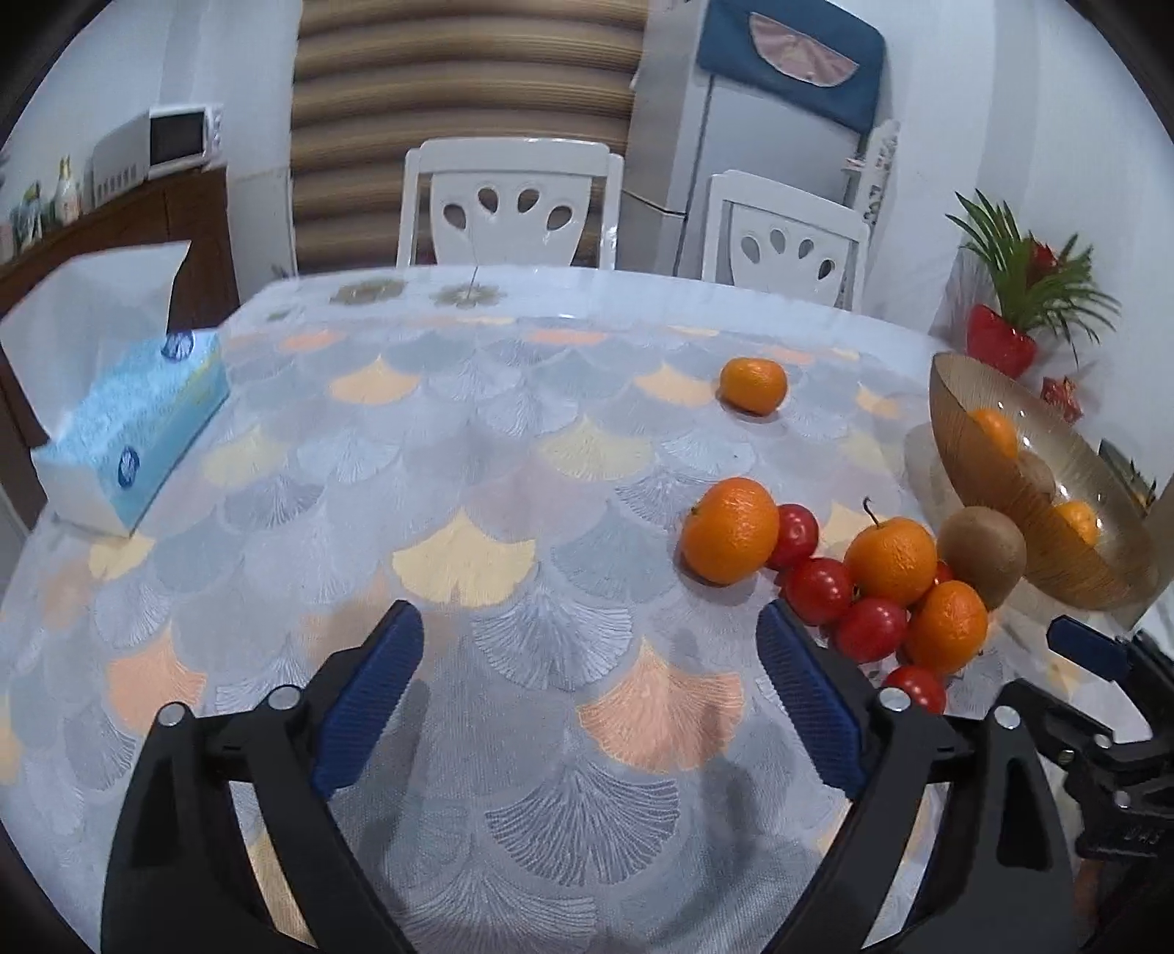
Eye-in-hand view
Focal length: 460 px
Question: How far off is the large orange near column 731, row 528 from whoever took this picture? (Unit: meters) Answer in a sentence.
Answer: The large orange near column 731, row 528 sits 0.159 meters from the camera.

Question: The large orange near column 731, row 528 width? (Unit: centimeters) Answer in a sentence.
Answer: The large orange near column 731, row 528 measures 4.2 centimeters across.

